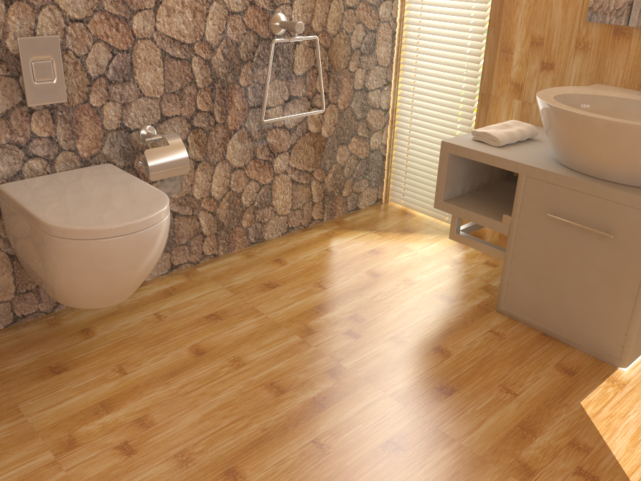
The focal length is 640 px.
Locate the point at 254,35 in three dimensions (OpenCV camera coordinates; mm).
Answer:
(-249, -771, 2384)

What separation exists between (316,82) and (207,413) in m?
1.49

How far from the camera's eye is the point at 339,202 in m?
3.03

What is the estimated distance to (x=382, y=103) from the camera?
9.86ft

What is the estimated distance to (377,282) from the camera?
2517 mm

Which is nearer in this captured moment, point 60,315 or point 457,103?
point 60,315

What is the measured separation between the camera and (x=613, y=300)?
2003mm

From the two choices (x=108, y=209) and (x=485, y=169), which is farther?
(x=485, y=169)

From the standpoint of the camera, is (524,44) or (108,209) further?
(524,44)

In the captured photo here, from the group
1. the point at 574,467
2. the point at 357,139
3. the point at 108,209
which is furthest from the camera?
the point at 357,139

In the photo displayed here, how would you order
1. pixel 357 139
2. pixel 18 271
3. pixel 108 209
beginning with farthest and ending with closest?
1. pixel 357 139
2. pixel 18 271
3. pixel 108 209

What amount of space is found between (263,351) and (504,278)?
90cm

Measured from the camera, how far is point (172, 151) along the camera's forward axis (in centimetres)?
215

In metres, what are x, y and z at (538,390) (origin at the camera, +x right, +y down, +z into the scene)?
(0.66, 0.45, 1.93)

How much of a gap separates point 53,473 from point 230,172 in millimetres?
1306

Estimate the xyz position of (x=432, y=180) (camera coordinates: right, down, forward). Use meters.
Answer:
(0.53, -0.29, 3.03)

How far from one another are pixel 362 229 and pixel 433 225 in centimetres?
35

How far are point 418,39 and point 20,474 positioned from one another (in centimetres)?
230

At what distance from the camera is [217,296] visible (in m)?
2.37

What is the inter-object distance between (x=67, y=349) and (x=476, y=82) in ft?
6.32

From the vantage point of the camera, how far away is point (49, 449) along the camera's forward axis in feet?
5.39

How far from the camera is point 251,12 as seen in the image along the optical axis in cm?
234

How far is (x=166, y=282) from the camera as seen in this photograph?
96.7 inches
